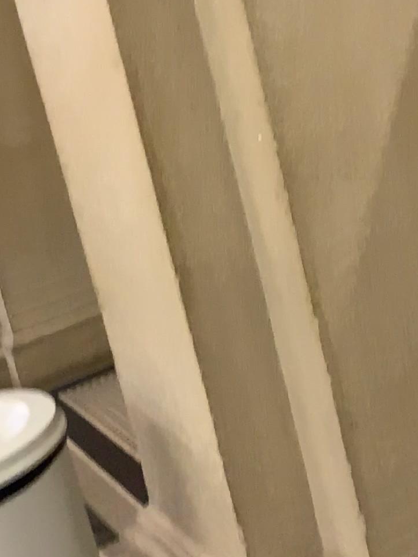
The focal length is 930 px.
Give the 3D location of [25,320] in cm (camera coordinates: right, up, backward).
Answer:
(-84, -19, -424)

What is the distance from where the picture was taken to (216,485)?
198cm

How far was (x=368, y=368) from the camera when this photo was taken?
1.87m

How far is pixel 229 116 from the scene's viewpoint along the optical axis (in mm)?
1796

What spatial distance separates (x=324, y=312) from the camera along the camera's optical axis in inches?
70.7

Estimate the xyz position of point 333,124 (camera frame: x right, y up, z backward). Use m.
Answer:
(0.24, 0.29, -1.76)

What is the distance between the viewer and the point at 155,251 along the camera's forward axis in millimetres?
1857

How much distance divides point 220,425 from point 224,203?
1.49 feet

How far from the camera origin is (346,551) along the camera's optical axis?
195 cm

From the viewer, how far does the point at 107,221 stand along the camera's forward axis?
6.73ft

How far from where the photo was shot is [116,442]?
3.45 m

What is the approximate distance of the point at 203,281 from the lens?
1.87 m

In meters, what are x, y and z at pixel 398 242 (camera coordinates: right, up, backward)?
(0.38, 0.07, -1.86)
